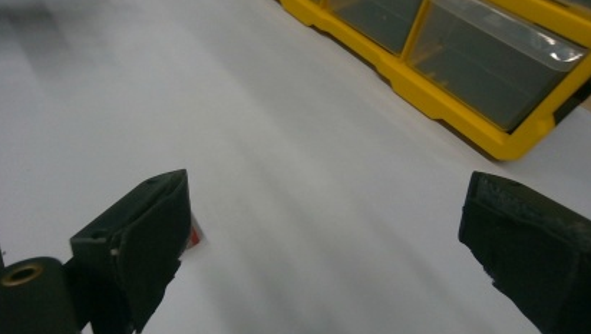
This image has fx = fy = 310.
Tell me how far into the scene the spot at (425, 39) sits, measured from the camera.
~27.9 cm
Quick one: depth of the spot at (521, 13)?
~21.0 cm
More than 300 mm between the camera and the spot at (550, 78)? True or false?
false
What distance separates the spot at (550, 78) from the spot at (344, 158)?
~15.3 cm
